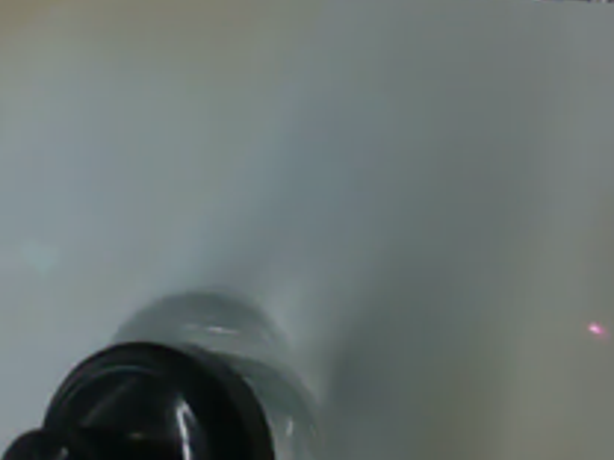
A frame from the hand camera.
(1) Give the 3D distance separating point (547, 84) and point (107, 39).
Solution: 15.2 centimeters
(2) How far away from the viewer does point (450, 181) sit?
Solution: 46.7 centimeters
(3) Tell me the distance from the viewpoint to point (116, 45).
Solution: 44.3 centimeters
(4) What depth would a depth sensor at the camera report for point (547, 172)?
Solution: 47.2 centimeters
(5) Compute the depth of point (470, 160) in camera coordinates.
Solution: 46.7 centimeters
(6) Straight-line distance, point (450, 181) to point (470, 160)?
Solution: 1.0 centimeters
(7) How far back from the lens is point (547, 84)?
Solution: 46.8 centimeters
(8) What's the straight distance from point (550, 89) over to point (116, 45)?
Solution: 15.0 centimeters
